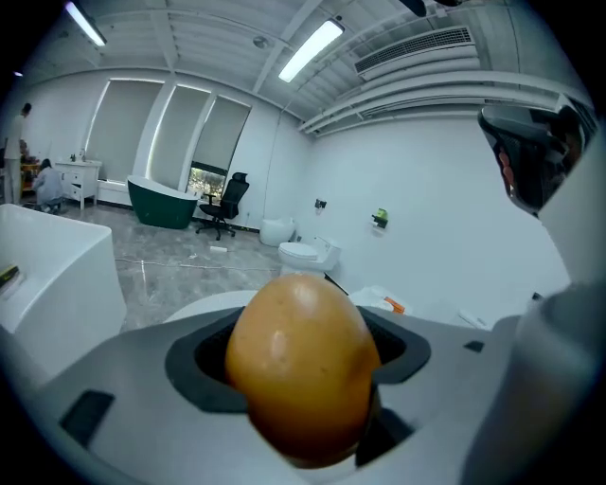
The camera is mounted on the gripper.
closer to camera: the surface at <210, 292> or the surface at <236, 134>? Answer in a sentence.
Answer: Looking at the surface at <210, 292> and the surface at <236, 134>, what sits nearer the lens is the surface at <210, 292>.
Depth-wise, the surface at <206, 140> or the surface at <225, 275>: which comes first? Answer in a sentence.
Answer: Of the surface at <206, 140> and the surface at <225, 275>, nearest the camera position is the surface at <225, 275>.
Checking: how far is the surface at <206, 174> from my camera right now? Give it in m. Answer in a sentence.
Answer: Relative to the camera, the surface at <206, 174> sits at a depth of 2.30 meters.
